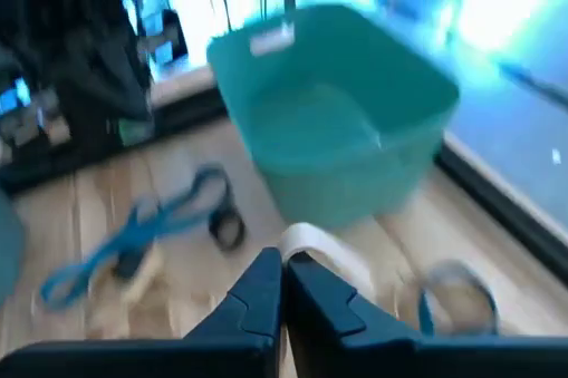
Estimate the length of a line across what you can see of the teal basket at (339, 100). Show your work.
Real span ≈ 23.2 cm
Edges: (247, 146), (438, 70)
Span in pixels = √((438 − 247)² + (146 − 70)²) = 206 px
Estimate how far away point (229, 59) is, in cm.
45.3
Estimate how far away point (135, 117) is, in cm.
27.7
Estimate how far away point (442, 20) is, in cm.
224.3
